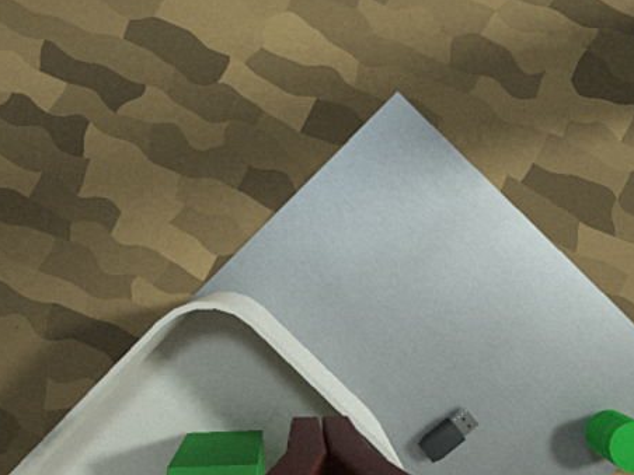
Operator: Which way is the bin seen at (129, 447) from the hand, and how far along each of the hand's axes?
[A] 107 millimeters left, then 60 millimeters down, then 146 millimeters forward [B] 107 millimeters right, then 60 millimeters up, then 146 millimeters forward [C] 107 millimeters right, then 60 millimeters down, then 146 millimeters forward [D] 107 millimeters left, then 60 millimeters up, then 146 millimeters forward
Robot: [A] 107 millimeters left, then 60 millimeters down, then 146 millimeters forward
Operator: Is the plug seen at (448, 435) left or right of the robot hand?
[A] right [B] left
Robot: [A] right
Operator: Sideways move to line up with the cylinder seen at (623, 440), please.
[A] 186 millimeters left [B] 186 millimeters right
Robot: [B] 186 millimeters right
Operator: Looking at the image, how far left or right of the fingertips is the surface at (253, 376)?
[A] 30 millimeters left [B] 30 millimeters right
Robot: [A] 30 millimeters left
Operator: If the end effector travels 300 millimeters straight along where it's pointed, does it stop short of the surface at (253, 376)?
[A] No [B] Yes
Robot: [A] No
